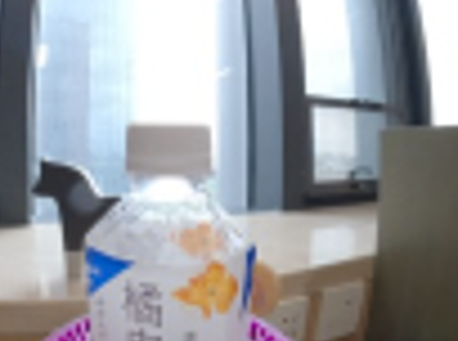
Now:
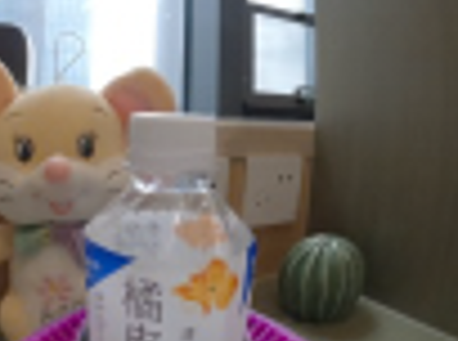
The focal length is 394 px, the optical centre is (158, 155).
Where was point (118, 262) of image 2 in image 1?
moved
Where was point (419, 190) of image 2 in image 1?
[454, 312]
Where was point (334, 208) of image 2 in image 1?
[388, 323]
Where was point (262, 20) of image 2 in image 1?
[320, 111]
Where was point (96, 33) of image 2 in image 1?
hidden
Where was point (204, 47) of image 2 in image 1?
[267, 142]
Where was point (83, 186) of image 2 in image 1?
out of view
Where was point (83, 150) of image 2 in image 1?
hidden
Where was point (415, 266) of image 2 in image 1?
out of view
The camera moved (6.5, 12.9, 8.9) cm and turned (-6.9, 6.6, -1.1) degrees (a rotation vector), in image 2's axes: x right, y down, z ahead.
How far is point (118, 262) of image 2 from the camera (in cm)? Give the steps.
Match in image 1: it moved, so can't triangulate
Depth by eye ≈ 11.3 cm
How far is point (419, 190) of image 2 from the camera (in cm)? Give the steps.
Match in image 1: (454, 312)
Lens distortion: too large to triangulate
Depth by eye ≈ 34.9 cm
